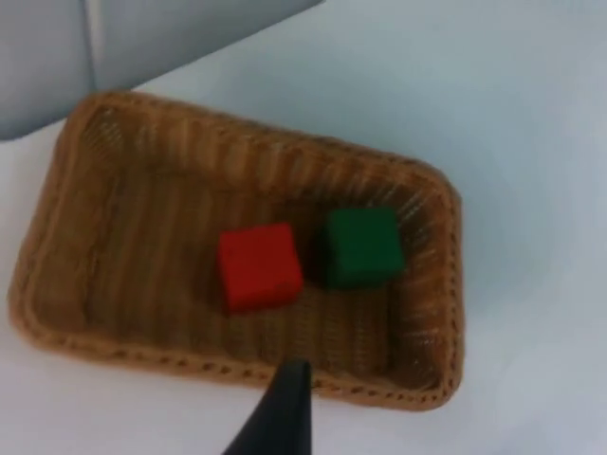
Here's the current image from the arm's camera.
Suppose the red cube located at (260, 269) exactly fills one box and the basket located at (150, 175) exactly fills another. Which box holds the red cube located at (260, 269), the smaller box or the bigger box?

the smaller box

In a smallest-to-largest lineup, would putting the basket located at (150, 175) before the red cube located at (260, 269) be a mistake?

yes

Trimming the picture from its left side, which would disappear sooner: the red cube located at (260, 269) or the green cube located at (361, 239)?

the red cube

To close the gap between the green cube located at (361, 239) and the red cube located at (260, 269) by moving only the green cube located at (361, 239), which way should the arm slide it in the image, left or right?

left

